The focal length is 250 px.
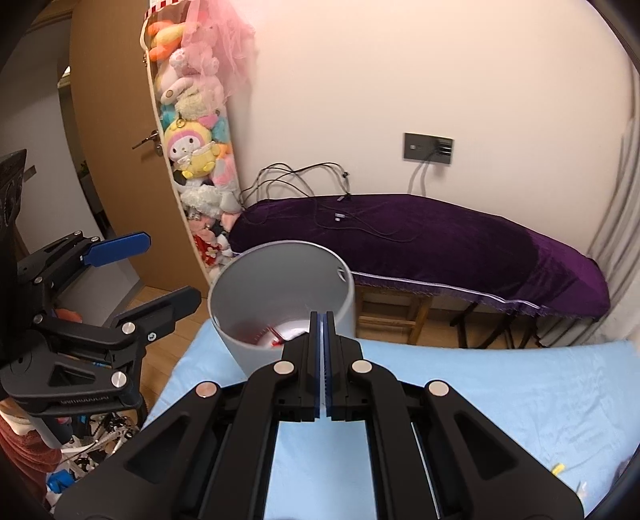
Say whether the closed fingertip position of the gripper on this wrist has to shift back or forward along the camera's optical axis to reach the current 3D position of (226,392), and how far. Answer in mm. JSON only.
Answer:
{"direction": "back", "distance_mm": 60}

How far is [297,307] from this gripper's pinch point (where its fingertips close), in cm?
44.0

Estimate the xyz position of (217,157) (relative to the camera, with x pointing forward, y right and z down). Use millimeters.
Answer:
(707, -333, -328)

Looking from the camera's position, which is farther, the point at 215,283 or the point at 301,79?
the point at 301,79

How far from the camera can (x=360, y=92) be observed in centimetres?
64.4

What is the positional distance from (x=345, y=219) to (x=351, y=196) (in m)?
0.154

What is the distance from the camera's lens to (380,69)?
579mm

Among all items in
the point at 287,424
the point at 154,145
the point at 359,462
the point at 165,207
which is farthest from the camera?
the point at 165,207

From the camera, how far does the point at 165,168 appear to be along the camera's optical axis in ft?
2.786

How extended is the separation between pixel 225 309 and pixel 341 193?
629mm

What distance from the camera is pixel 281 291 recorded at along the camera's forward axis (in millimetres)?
522

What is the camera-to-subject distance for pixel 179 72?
0.499m

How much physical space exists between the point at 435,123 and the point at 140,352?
2.791 feet

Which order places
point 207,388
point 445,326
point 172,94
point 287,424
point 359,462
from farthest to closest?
point 445,326 → point 172,94 → point 287,424 → point 359,462 → point 207,388

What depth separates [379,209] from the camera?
750 mm

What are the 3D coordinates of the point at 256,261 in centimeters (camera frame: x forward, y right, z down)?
(44.8, -11.7, 0.7)

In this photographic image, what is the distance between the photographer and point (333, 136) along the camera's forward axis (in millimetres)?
762

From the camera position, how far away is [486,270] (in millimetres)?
584

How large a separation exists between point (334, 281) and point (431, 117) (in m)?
0.613

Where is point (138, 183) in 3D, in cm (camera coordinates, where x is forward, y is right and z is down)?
(93.8, -89.8, -36.8)

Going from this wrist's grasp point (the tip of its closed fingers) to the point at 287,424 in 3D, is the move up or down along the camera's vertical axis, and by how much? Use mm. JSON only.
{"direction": "down", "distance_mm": 311}

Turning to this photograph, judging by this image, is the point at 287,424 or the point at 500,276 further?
the point at 500,276

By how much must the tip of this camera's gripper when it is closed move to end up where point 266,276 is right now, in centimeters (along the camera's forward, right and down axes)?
(35.0, -10.6, 0.0)

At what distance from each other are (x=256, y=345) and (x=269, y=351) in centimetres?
30.6

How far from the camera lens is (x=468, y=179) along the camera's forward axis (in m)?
0.708

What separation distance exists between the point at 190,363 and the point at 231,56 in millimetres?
895

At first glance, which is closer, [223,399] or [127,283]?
[223,399]
